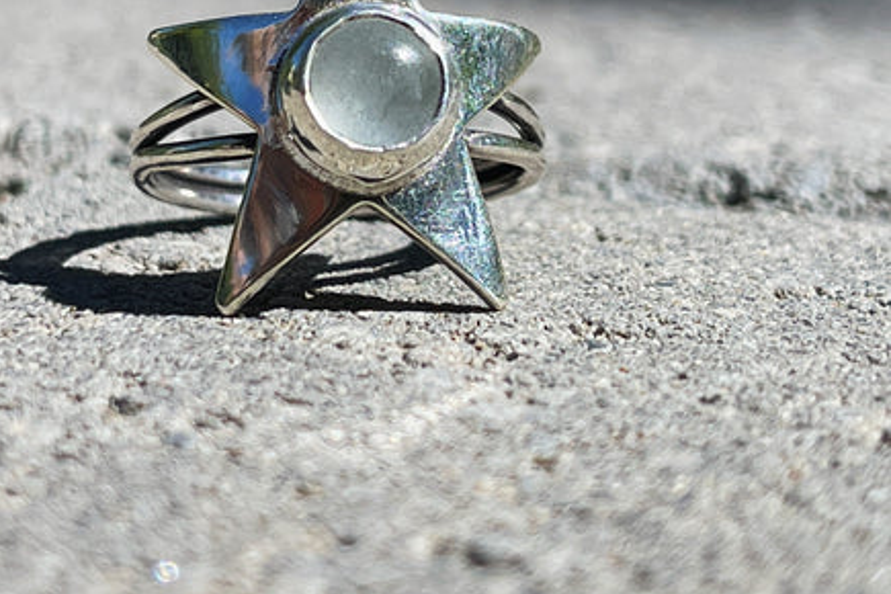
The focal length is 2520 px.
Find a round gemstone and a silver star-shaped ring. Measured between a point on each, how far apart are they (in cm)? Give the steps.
Round gemstone: pixel (375, 82), depth ≈ 13.0 cm
Silver star-shaped ring: pixel (345, 111), depth ≈ 12.9 cm
Difference in the image plane ≈ 0.2 cm
Depth difference = 13.0 - 12.9 = 0.1 cm
Straight-line distance = √(difference in the image plane² + depth difference²) = √(0.2² + 0.1²) = 0.2 cm
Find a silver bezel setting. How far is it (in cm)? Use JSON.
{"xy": [338, 148], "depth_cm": 12.8}
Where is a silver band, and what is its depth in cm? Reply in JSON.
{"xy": [232, 156], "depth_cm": 13.3}
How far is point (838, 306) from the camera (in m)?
0.13
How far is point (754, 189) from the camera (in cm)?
14.9
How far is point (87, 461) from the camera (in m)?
0.11
